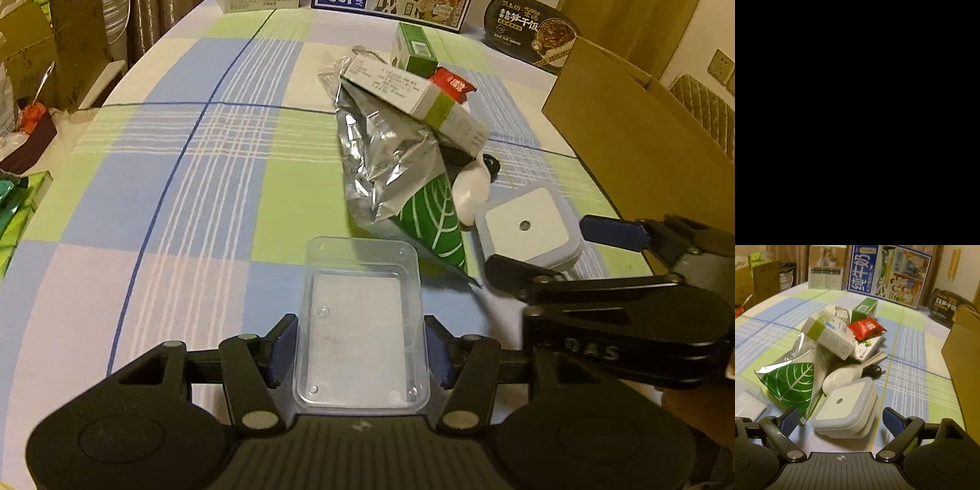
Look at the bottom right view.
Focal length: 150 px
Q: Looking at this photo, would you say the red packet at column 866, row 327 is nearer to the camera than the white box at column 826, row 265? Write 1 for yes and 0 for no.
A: 1
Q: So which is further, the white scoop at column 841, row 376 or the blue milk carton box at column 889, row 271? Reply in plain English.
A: That's the blue milk carton box.
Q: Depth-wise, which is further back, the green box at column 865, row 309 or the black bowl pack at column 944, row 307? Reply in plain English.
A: The black bowl pack is the farther one.
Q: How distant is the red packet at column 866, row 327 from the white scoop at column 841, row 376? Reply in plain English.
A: Around 11.1 centimetres.
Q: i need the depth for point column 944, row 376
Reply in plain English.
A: Roughly 28.0 centimetres.
